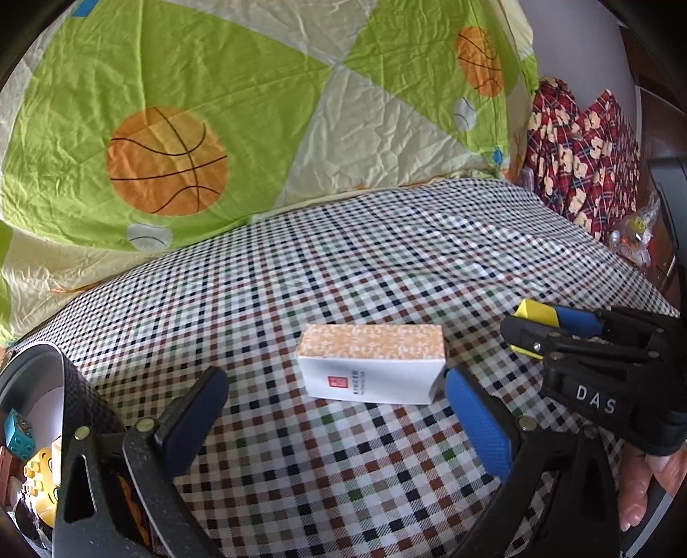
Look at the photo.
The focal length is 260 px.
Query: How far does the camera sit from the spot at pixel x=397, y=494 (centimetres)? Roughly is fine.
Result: 10
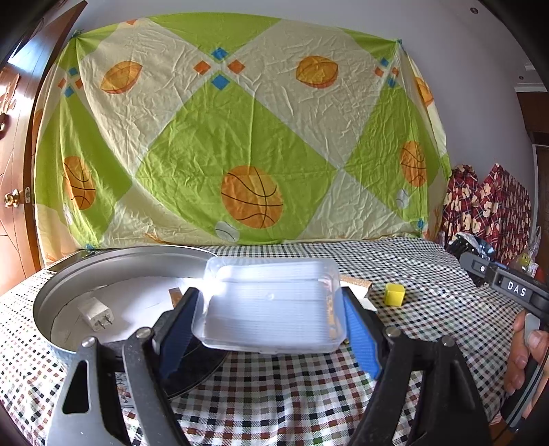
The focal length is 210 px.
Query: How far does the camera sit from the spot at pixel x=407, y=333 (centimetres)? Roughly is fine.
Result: 20
